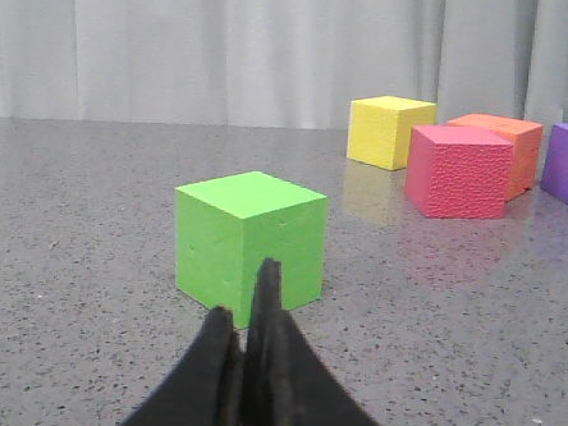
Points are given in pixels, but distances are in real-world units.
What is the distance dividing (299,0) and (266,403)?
0.695 m

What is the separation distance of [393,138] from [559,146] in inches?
5.62

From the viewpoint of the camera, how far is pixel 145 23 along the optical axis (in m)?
0.734

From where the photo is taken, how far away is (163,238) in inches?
16.81

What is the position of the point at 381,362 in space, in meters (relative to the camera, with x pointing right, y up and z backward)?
(0.046, -0.071, -0.300)

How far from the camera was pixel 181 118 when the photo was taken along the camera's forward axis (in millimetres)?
774

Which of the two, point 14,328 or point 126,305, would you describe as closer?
point 14,328

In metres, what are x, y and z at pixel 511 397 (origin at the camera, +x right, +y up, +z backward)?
(0.099, -0.081, -0.281)

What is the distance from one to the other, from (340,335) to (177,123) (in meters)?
0.514

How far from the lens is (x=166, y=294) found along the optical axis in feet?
1.156

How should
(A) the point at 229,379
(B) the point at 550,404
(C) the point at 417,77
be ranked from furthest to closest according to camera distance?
(C) the point at 417,77 → (B) the point at 550,404 → (A) the point at 229,379

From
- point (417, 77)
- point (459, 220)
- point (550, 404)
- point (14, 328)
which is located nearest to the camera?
point (550, 404)

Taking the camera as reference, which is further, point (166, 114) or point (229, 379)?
point (166, 114)

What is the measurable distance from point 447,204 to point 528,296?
130 mm

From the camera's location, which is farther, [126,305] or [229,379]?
[126,305]

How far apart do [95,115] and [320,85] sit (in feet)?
0.919

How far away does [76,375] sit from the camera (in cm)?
27.7

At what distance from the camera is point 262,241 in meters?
0.313

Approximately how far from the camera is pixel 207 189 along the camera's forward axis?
339 mm

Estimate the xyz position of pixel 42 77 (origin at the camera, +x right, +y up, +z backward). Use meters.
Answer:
(-0.291, 0.164, -0.749)

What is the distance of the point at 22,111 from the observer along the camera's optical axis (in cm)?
76.2

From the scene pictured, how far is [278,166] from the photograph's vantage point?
61.3 centimetres

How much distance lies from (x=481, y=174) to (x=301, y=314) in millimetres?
219
